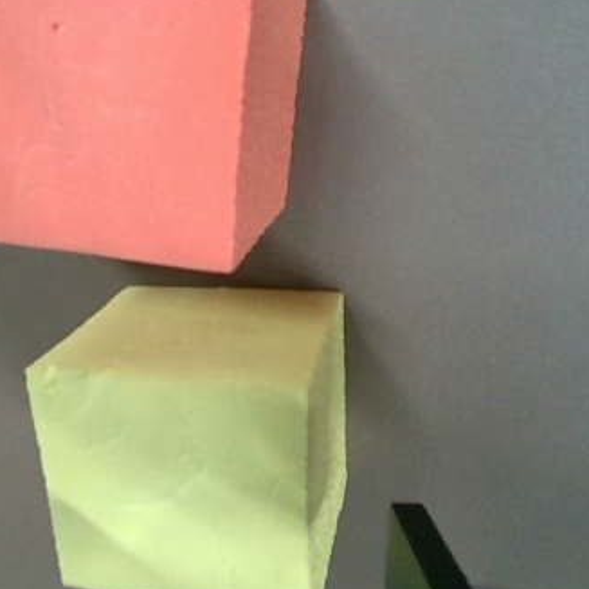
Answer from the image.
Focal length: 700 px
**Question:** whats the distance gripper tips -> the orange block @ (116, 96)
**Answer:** The gap is 10.2 cm.

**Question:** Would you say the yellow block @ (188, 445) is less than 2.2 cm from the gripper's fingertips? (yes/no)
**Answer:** no

